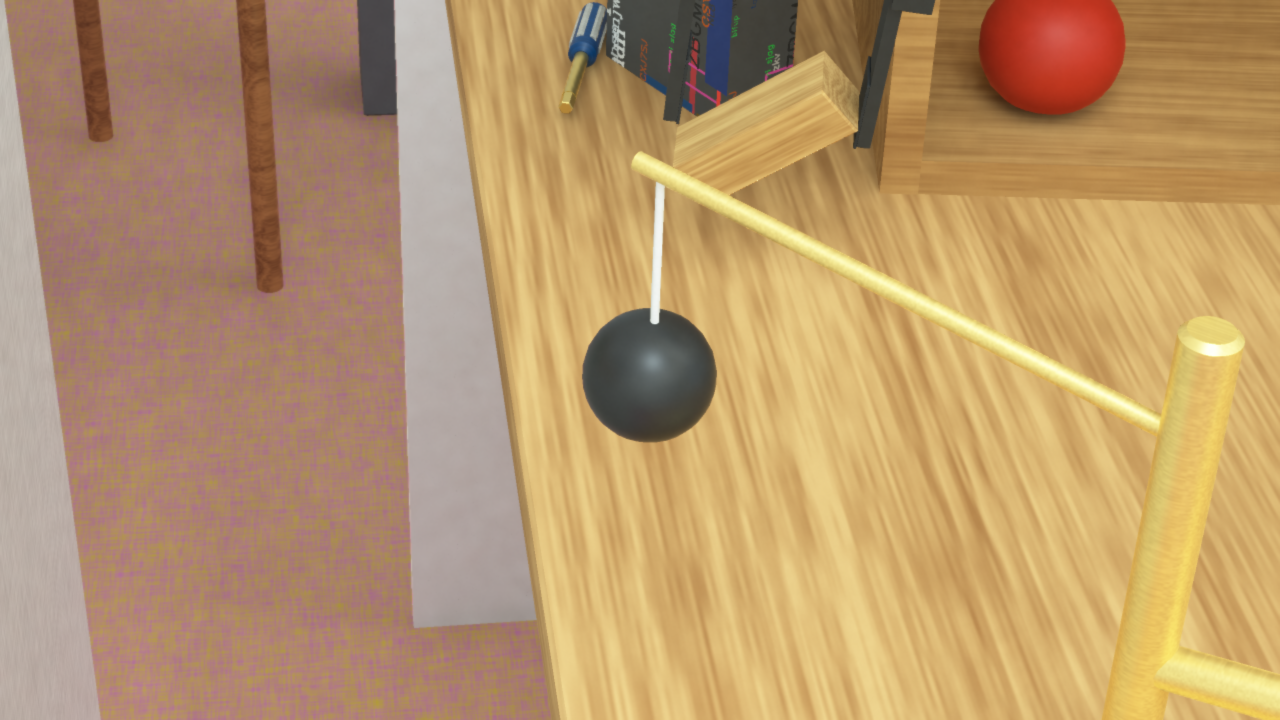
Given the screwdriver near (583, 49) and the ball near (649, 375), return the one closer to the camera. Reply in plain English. The ball, I think.
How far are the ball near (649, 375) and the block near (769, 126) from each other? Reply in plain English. 0.280 meters or so.
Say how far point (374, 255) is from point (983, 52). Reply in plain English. roughly 1.572 meters
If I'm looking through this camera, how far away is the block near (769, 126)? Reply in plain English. Close to 0.951 meters.
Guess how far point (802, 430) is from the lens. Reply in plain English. I'd estimate 0.941 meters.
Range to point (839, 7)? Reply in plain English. About 1.234 meters.
